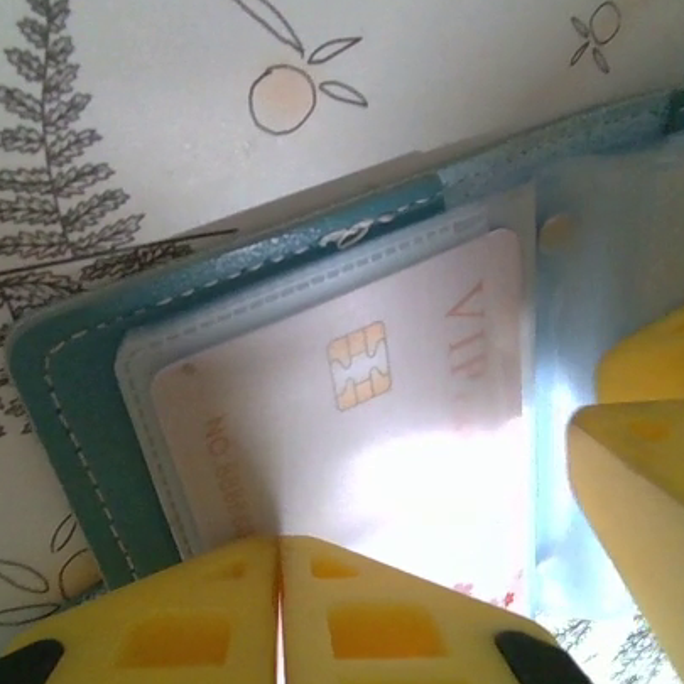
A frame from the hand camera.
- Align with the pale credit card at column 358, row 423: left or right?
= right
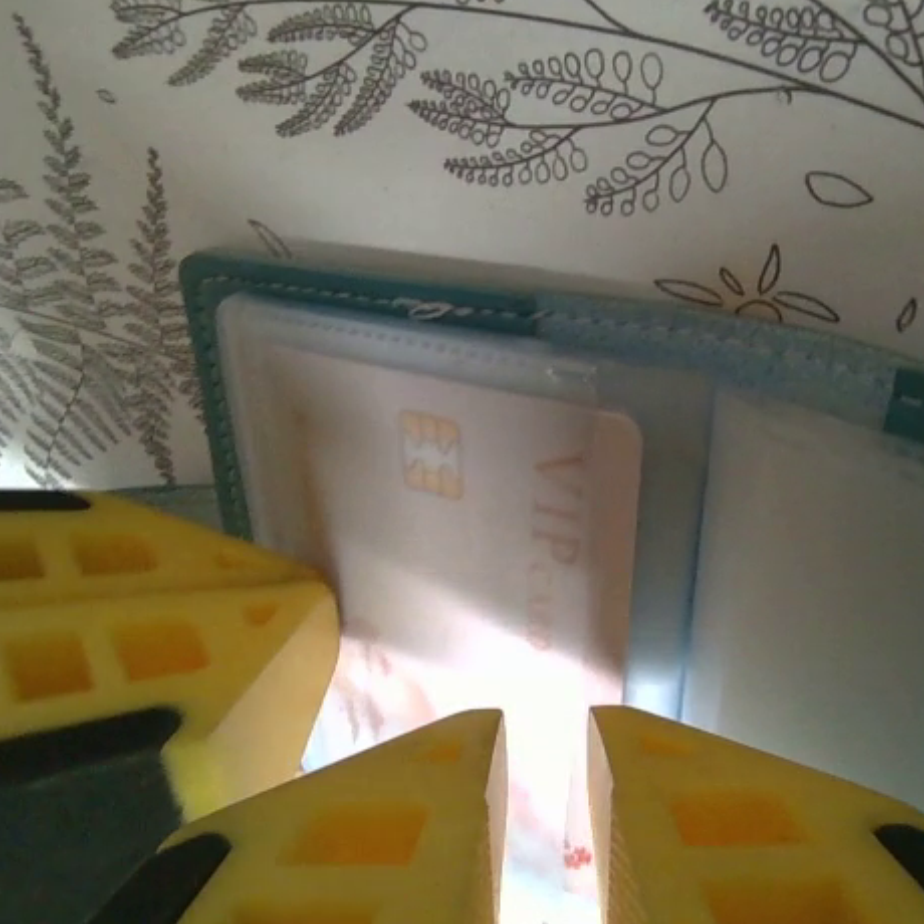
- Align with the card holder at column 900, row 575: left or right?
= right
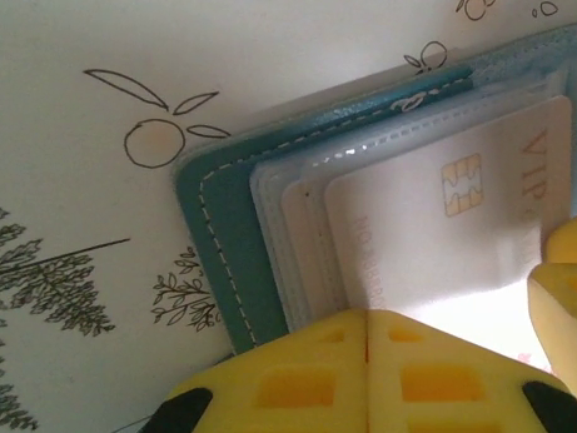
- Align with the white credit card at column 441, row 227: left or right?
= right
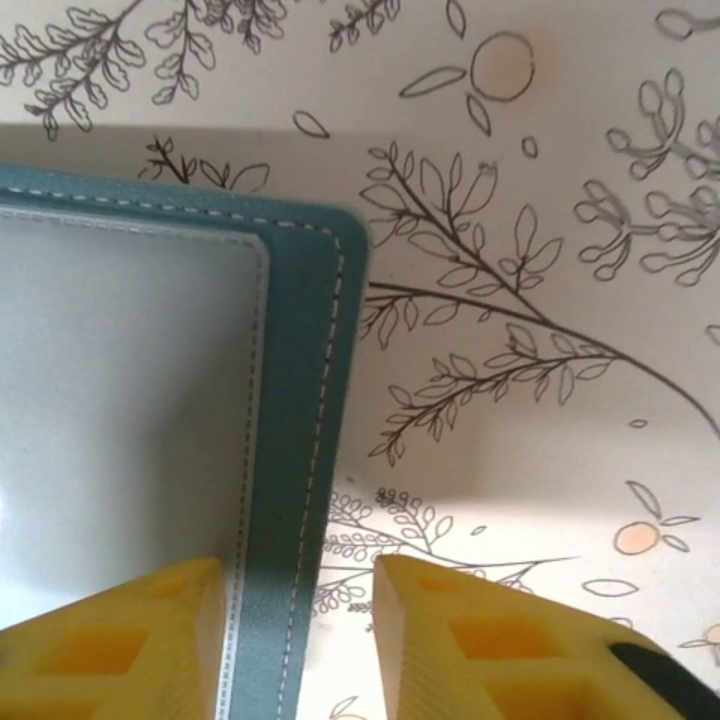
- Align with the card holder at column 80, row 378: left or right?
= left
